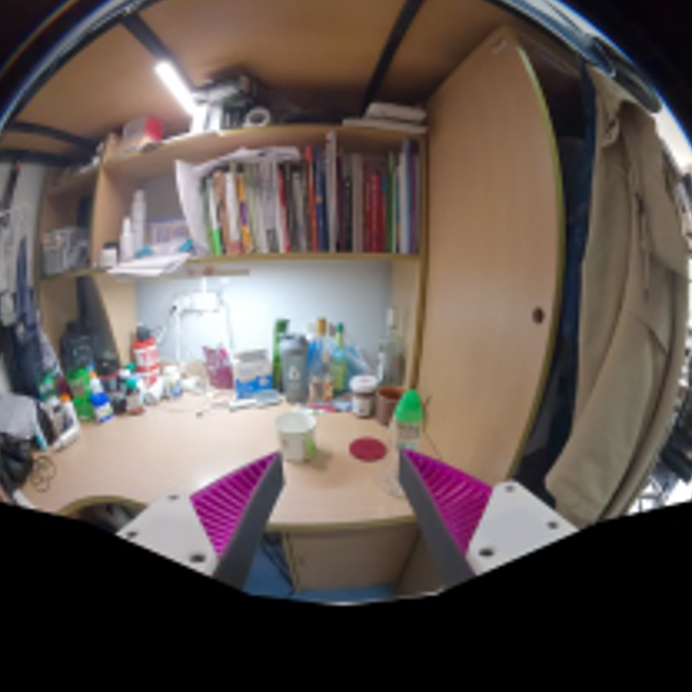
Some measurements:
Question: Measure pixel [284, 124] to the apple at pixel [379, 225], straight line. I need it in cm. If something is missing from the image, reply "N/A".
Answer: N/A

Question: From the camera, how far is the tabletop at pixel [171, 464] in cm? If something is missing from the image, reply "N/A".
Answer: 56.4

Question: What is the distance between the camera and the cup at pixel [297, 437] in cm? If something is missing from the image, reply "N/A".
Answer: 61.0

